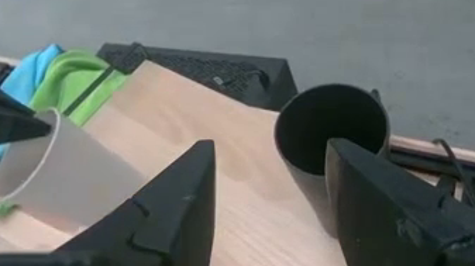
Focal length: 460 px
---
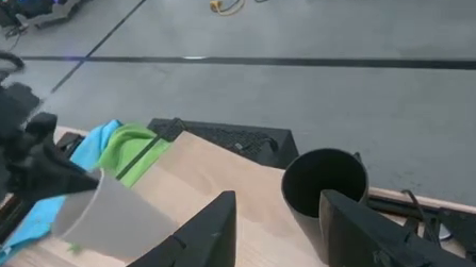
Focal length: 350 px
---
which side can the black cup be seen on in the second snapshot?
Right.
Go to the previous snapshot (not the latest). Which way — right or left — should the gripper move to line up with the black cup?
Right.
